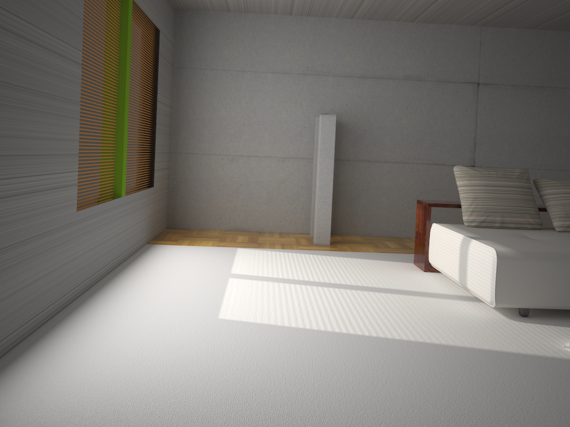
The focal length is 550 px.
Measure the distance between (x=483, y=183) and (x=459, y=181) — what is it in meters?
0.24

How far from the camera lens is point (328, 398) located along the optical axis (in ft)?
8.87

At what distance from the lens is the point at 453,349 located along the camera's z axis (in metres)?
3.45

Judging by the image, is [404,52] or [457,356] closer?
[457,356]

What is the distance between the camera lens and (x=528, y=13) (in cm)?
698

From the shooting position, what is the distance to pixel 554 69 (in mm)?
7910

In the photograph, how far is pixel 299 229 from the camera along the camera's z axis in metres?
8.04

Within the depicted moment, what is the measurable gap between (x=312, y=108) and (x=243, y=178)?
142 centimetres

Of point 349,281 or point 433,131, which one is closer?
point 349,281

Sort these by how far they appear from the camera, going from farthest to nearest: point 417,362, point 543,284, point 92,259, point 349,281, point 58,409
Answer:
point 349,281
point 92,259
point 543,284
point 417,362
point 58,409

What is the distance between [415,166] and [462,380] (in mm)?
5348

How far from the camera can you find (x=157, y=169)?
6.97 meters

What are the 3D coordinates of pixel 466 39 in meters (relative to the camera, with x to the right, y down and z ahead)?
(2.65, -2.54, 7.82)

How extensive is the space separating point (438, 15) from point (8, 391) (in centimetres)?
675

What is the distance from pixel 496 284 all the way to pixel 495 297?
4.0 inches

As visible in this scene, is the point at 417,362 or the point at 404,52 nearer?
the point at 417,362

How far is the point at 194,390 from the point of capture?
108 inches

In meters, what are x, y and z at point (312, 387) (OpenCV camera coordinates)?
(0.14, 0.87, 2.83)

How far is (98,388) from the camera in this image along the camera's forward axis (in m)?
2.70

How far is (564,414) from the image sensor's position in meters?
2.64

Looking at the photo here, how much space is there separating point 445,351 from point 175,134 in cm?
546

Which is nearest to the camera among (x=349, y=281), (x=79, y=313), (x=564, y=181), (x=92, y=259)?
(x=79, y=313)

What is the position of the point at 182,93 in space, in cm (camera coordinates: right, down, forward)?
(-148, -172, 776)
